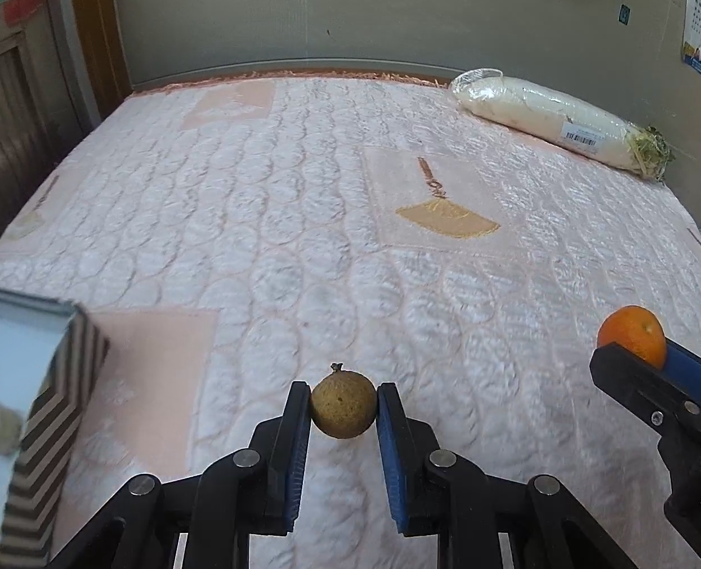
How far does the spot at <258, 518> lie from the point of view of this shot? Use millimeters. about 62 mm
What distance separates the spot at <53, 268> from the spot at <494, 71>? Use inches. about 18.8 in
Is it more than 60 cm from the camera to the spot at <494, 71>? no
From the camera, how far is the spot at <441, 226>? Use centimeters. about 23.0 cm
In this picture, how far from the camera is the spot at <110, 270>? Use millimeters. about 189 mm
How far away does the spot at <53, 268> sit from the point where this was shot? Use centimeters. about 19.0 cm
